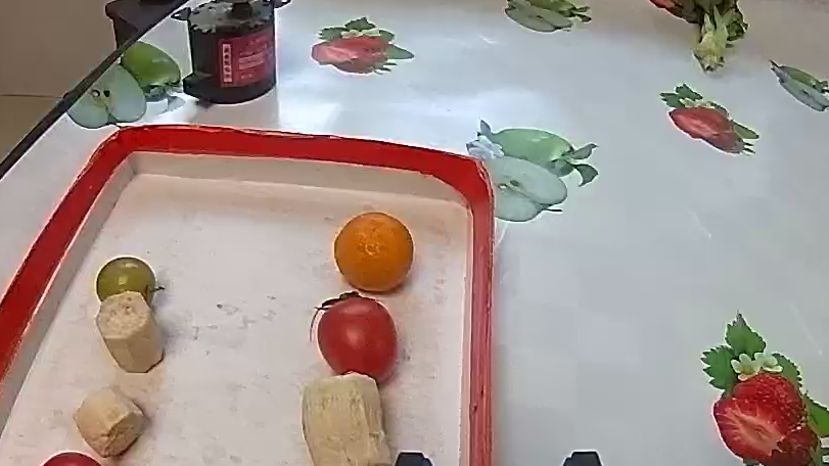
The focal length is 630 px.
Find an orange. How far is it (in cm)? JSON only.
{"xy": [375, 245], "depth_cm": 26.7}
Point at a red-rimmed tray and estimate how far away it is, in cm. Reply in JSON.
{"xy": [188, 190], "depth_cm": 30.7}
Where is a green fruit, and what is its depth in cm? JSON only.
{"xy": [126, 273], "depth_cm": 23.7}
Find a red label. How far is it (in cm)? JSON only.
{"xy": [245, 56], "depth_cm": 34.9}
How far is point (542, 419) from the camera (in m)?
0.258
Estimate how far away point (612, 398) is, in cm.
27.1
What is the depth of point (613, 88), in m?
0.457
